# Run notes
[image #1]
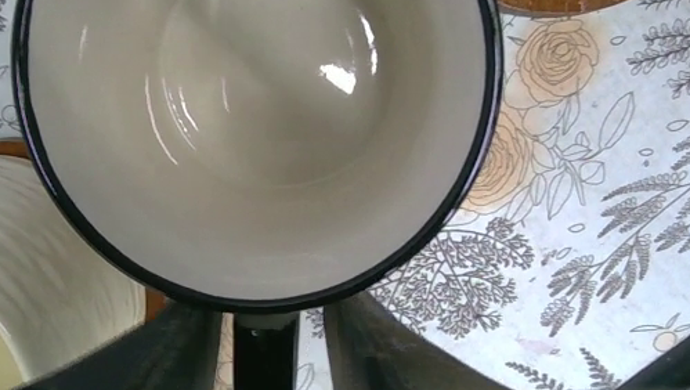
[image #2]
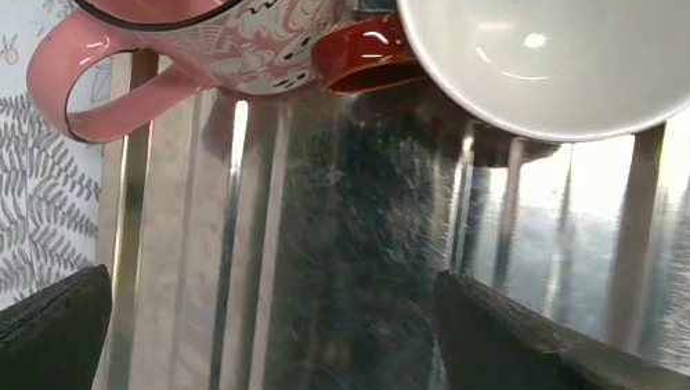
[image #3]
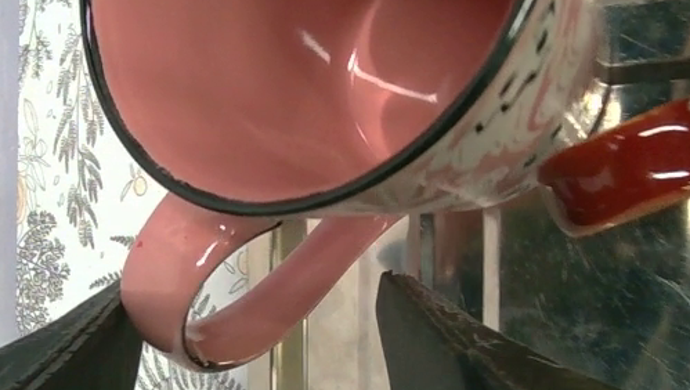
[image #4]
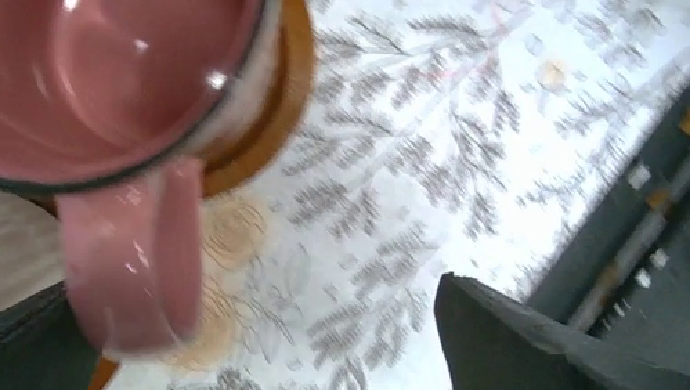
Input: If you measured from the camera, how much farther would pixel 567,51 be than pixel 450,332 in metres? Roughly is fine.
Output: 0.10
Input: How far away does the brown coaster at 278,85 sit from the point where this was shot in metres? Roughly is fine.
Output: 0.22
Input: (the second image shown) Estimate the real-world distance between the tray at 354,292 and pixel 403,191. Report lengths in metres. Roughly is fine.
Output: 0.05
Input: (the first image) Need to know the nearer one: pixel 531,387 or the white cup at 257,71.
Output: white cup at 257,71
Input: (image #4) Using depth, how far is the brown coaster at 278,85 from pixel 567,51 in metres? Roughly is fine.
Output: 0.11
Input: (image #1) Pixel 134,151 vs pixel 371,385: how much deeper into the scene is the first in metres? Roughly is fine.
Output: 0.03
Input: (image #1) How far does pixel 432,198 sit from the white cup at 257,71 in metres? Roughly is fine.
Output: 0.05
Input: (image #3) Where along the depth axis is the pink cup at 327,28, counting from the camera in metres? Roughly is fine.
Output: 0.17
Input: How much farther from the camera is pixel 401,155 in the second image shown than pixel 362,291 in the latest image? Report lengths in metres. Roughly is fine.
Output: 0.04
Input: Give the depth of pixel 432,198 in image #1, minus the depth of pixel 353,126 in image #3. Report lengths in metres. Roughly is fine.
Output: -0.06
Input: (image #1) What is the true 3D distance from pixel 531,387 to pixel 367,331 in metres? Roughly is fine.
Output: 0.16
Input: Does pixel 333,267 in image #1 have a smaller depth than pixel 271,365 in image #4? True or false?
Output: true
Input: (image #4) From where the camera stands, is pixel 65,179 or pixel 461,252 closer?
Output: pixel 65,179
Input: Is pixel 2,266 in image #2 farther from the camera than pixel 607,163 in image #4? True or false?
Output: true
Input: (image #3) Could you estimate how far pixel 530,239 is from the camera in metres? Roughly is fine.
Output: 0.19
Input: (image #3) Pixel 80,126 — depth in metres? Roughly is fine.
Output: 0.28
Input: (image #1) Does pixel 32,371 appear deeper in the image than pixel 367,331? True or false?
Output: true
